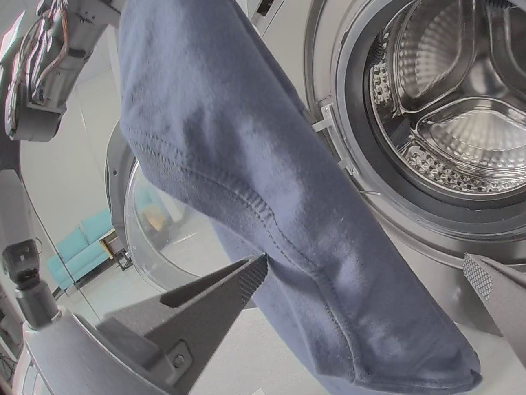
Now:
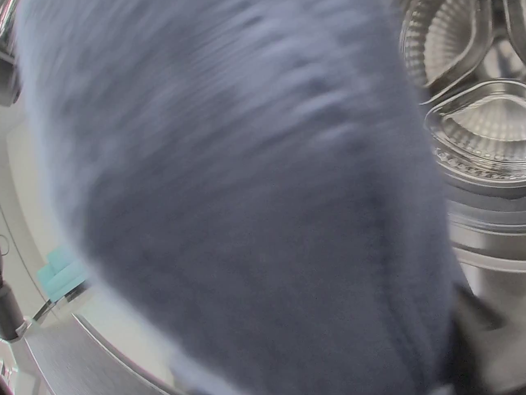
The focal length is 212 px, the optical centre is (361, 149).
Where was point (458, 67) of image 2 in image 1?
[445, 80]
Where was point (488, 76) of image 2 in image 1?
[473, 90]
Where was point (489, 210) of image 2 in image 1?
[449, 219]
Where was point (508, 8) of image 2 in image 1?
[491, 29]
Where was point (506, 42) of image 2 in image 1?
[489, 60]
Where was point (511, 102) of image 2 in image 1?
[493, 116]
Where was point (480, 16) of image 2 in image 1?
[465, 35]
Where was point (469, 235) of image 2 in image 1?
[434, 237]
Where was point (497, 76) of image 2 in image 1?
[481, 91]
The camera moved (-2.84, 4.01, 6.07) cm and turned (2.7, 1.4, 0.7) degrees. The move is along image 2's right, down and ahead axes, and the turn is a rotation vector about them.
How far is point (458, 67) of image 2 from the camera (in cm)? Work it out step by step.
Same point in image 1: (445, 80)
Lens distortion: too large to triangulate
Estimated depth ≈ 42.9 cm
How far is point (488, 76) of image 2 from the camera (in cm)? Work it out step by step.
Same point in image 1: (473, 90)
Lens distortion: too large to triangulate
Estimated depth ≈ 39.3 cm
